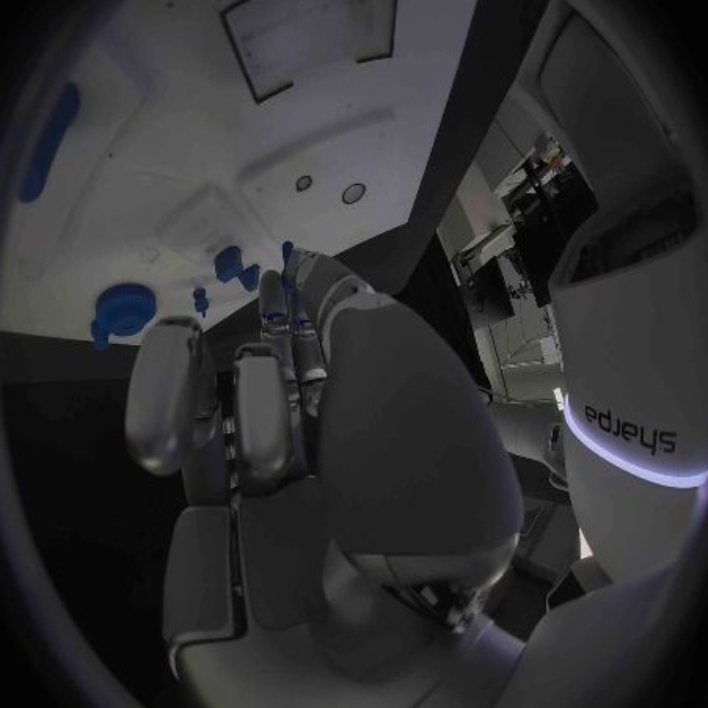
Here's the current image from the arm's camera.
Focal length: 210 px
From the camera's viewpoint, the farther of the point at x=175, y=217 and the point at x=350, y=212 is the point at x=350, y=212.
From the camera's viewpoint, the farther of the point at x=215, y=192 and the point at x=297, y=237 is the point at x=297, y=237.
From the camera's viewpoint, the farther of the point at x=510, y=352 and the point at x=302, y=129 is the point at x=510, y=352.
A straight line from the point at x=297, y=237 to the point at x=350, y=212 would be 6 centimeters long.
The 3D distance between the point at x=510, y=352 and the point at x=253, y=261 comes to 469 centimeters.
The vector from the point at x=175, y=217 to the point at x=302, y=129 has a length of 10 centimeters.
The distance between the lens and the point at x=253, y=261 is 19 centimeters.
